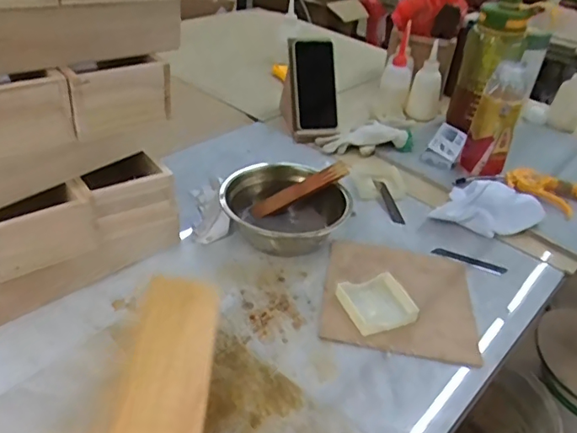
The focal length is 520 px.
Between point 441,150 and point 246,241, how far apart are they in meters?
0.43

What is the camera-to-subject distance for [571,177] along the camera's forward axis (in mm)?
1246

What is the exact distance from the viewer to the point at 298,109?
0.99 meters

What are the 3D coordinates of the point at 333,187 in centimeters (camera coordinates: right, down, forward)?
(6.3, -4.1, 73.4)

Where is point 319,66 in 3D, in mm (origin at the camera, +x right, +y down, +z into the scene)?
(59, -286, 984)

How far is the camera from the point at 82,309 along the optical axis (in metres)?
0.59

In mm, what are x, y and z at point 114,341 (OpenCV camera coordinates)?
(-177, 127, 526)

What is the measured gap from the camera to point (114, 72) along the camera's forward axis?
1.641ft

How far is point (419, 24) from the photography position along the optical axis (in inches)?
43.96

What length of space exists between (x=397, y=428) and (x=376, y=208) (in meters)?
0.38

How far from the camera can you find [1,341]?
1.782 feet

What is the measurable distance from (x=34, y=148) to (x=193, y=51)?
0.84 meters

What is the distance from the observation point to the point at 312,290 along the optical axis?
0.64 m

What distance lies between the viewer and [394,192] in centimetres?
85.3

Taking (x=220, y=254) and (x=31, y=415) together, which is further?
(x=220, y=254)

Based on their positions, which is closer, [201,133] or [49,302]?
[49,302]

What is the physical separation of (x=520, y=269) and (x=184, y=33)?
91.7 cm

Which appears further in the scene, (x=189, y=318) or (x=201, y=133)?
(x=201, y=133)

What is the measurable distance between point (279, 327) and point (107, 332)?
0.19 m

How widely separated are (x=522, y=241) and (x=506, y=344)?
0.765ft

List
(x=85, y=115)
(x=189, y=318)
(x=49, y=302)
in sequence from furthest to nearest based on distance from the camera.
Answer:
(x=49, y=302), (x=85, y=115), (x=189, y=318)

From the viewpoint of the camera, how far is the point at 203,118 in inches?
43.74

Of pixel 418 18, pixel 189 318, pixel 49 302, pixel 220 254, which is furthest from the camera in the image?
pixel 418 18
